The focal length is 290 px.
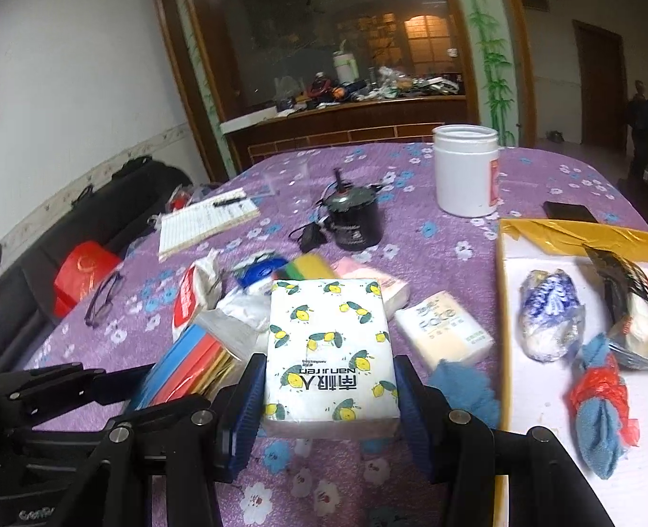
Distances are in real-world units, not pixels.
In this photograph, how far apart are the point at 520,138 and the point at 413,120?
0.506 m

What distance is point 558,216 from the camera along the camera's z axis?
0.285 m

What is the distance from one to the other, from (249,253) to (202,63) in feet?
4.891

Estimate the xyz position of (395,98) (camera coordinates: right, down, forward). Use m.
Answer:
(0.283, -0.667, 1.024)

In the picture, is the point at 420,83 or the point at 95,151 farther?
the point at 95,151

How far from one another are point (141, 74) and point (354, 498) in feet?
6.757

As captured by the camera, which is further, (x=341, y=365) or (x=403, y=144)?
(x=403, y=144)

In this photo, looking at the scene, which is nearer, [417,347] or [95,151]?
[417,347]

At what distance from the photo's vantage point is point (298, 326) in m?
0.120

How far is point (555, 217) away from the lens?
0.938 ft

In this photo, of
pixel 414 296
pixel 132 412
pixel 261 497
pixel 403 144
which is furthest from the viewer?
pixel 403 144

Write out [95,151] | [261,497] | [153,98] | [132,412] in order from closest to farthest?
[132,412] → [261,497] → [95,151] → [153,98]

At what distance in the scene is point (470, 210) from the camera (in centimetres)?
32.7

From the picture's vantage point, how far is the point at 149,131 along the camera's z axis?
4.693 ft

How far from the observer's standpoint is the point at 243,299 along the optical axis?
0.715 ft

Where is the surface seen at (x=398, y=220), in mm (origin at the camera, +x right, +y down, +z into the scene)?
(89, -53, 345)

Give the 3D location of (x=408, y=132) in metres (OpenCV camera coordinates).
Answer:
(0.342, -0.540, 1.088)

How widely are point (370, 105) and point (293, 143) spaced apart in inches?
16.48

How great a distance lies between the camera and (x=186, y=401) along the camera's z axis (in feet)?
0.379

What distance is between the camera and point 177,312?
260 millimetres

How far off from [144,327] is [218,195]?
37.6 centimetres

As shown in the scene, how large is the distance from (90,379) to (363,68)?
1450 millimetres

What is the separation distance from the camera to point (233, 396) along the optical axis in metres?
0.085
